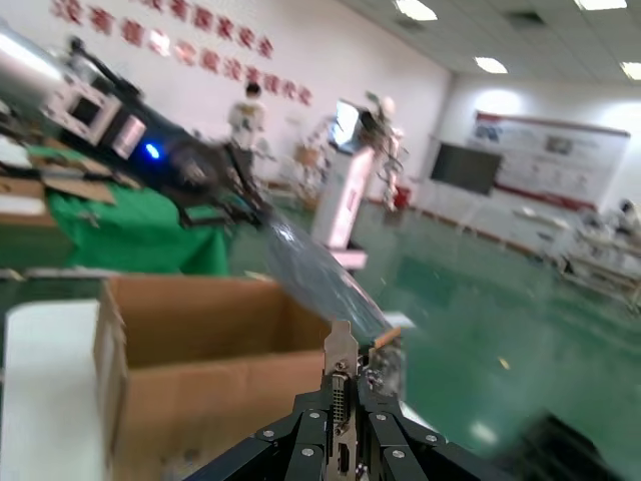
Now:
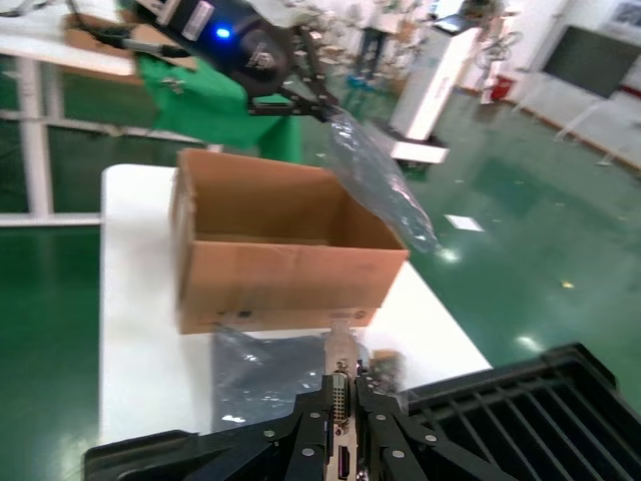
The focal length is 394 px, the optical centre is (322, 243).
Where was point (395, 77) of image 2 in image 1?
[307, 197]
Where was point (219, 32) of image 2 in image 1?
[150, 152]
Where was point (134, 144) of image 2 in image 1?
[43, 287]
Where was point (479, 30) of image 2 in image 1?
[374, 150]
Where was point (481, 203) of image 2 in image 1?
[406, 300]
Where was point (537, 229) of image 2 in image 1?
[463, 316]
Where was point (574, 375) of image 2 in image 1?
[555, 451]
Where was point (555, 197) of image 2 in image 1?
[470, 284]
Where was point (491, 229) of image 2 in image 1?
[421, 323]
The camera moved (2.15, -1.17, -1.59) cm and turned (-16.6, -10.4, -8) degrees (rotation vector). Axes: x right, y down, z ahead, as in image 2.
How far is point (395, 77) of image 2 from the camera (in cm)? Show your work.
In image 1: (307, 197)
Lens distortion: small
With the camera's turn undone = (307, 197) rotated by (16.6, 10.4, 8) degrees = (397, 76)
Shift in x = 397 − 395 = 2 px, too small to triangulate
Depth ≈ 567.3 cm
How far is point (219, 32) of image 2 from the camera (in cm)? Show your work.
In image 1: (150, 152)
Lens distortion: small
With the camera's turn undone = (150, 152) rotated by (16.6, 10.4, 8) degrees = (237, 9)
Shift in y = 9 − 32 = -23 px
Pixels from centre = 9 − 243 = -234 px
Depth = (focal length × move down − pixels from centre × move ahead) / shift = (394 × (-1.17) − (-234) × (-1.59)) / (-23) = (-460.98 − 372.06) / (-23) = -833.04 / (-23) = 36.2 cm
